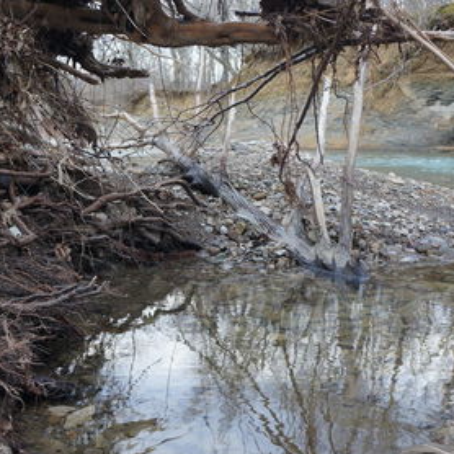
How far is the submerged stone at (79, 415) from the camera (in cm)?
295.9
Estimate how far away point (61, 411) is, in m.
3.014
